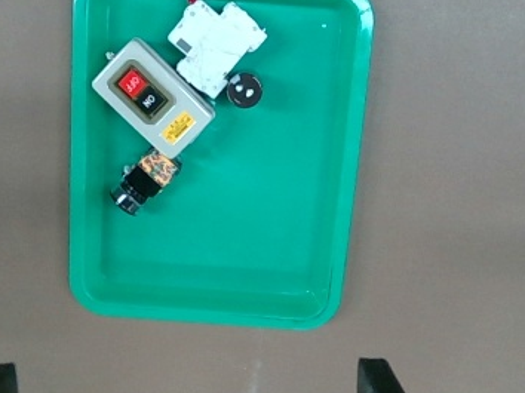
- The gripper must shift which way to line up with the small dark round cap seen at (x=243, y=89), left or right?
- Right.
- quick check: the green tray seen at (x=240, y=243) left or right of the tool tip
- Right.
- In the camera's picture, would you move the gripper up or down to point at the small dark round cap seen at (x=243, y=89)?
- Up.
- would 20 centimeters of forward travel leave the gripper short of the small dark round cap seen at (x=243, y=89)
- Yes.
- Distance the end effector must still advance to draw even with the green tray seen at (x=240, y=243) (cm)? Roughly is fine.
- 41 centimeters.
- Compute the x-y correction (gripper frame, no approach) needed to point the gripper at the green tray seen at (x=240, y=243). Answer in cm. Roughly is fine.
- Right by 2 centimeters; down by 6 centimeters.
